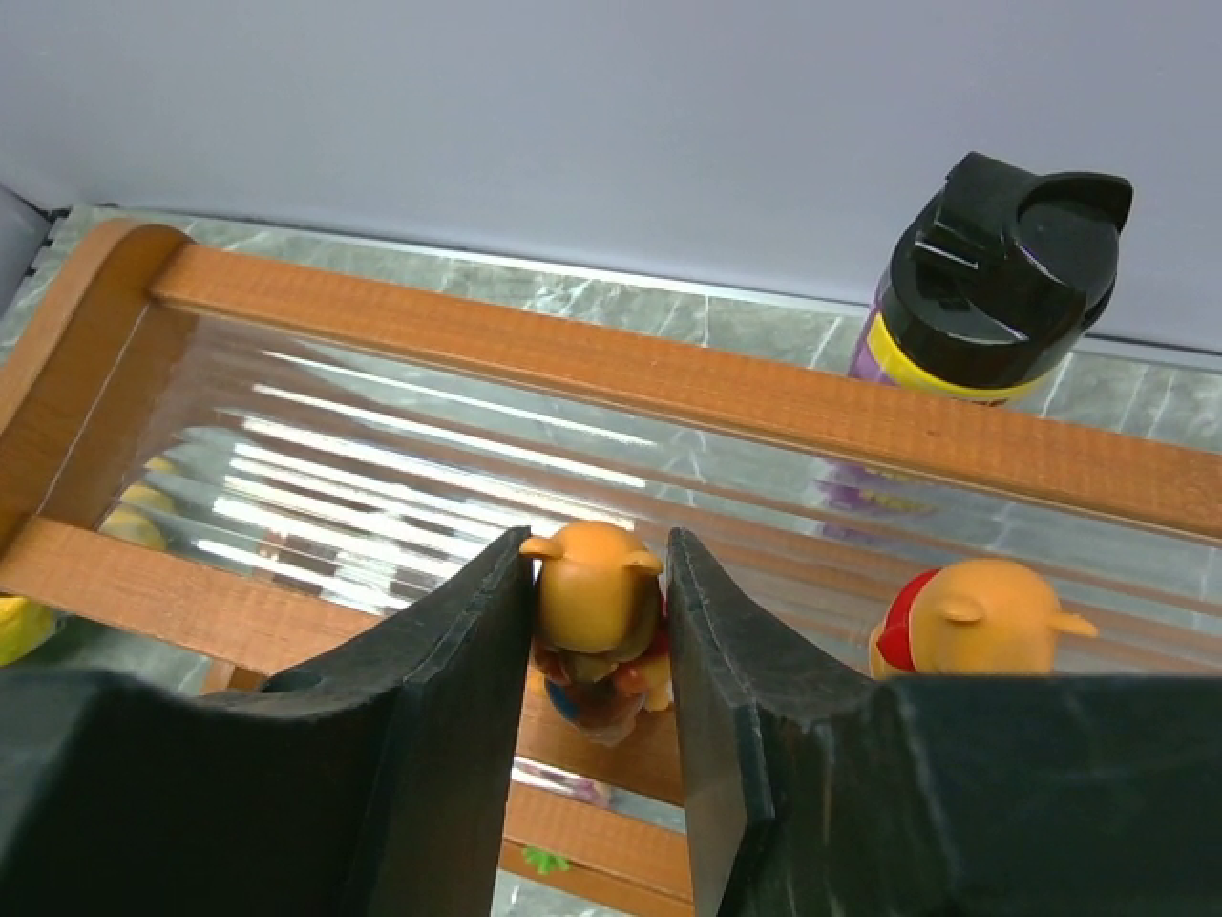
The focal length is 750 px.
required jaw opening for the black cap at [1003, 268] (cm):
6.4
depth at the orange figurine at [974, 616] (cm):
12.0
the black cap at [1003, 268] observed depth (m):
0.212
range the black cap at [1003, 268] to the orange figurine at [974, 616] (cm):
13.2
